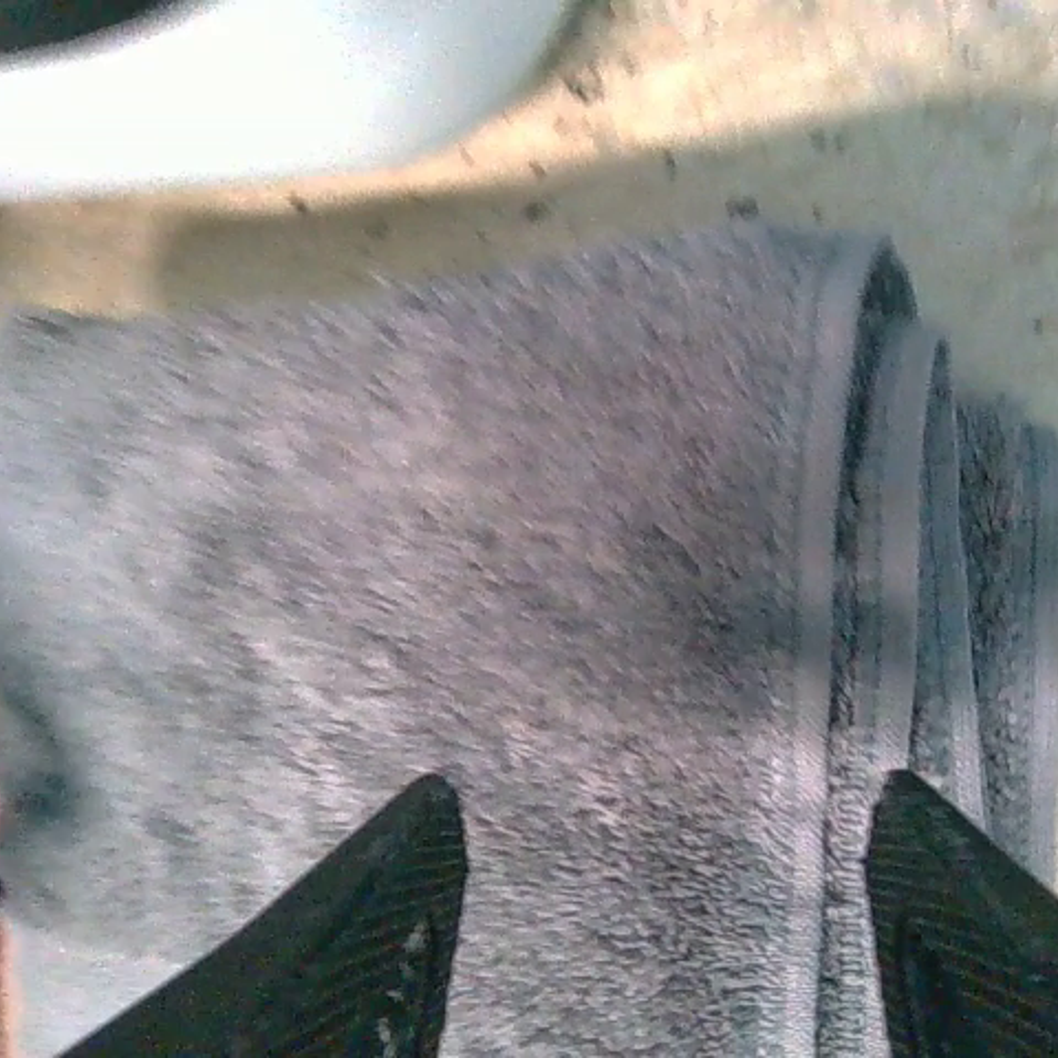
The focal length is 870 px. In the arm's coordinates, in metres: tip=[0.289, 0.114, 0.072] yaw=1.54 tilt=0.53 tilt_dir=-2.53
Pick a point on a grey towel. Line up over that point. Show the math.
Grey towel: at (600, 538)
Going straight down, the gripper lands at: (739, 735)
Error right in the image: about -0.019 m
Error up in the image: about 0.028 m
Image right, in the arm's axes = (cos(yaw), sin(yaw)) = (cos(1.54), sin(1.54)) = (0.031, 1.000)
Image up, in the arm's axes = (-sin(yaw), cos(yaw)) = (-1.000, 0.031)
Move = error right * image right + error up * image up = -0.019 * (0.031, 1.000) + 0.028 * (-1.000, 0.031) = (-0.029, -0.018) m
Goal = tip + move = (0.289, 0.114) + (-0.029, -0.018) = (0.260, 0.096) m
Length of the move = sqrt((-0.029)^2 + (-0.018)^2) = 0.034 m
Already lined up (within 0.02 m)? 0.034 >= 0.02, so no
